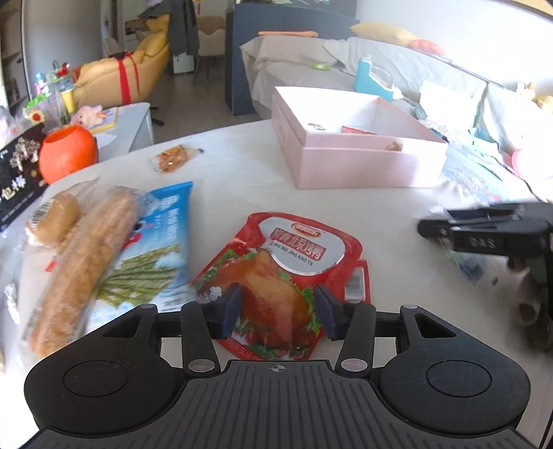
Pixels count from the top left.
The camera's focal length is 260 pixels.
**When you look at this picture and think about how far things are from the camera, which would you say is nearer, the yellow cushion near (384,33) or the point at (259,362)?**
The point at (259,362).

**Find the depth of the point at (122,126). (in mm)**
Approximately 717 mm.

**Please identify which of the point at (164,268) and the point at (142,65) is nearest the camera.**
The point at (164,268).

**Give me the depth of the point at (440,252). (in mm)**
Approximately 222 mm.

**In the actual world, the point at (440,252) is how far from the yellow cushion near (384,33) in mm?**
Approximately 1528 mm.

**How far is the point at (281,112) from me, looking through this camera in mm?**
Approximately 327 mm.

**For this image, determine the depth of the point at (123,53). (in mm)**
Approximately 1185 mm.

